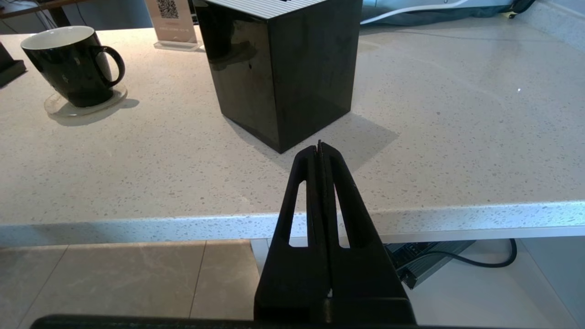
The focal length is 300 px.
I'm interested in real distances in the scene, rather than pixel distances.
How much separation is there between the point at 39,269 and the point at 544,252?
1.99 m

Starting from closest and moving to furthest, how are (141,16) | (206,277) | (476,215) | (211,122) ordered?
(476,215), (211,122), (206,277), (141,16)

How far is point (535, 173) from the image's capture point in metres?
0.30

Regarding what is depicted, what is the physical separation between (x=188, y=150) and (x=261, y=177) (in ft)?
0.34

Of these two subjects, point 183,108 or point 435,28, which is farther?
point 435,28

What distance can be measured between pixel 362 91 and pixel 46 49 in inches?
16.65

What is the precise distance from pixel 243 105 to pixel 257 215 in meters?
0.13

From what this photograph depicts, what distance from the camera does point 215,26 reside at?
0.30 metres

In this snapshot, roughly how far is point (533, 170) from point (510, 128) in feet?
0.24

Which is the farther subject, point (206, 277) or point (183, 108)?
point (206, 277)

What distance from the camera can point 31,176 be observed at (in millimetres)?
337

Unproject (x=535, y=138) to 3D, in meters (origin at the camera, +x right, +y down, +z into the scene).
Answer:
(0.281, -0.031, 0.345)

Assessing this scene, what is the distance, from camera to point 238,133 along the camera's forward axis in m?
0.37

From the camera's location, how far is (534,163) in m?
0.31

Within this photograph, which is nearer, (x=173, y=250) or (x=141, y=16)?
(x=173, y=250)

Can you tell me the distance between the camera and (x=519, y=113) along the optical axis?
0.38m

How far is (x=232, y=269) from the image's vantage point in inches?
45.52

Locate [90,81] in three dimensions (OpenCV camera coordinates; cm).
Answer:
(-29.5, -12.0, 42.3)

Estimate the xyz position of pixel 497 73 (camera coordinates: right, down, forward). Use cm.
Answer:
(31.3, -14.2, 45.7)

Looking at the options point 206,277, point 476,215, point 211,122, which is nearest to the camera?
point 476,215

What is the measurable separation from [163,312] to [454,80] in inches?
45.12

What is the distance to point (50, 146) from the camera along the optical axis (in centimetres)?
37.6

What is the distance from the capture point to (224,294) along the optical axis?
1091mm
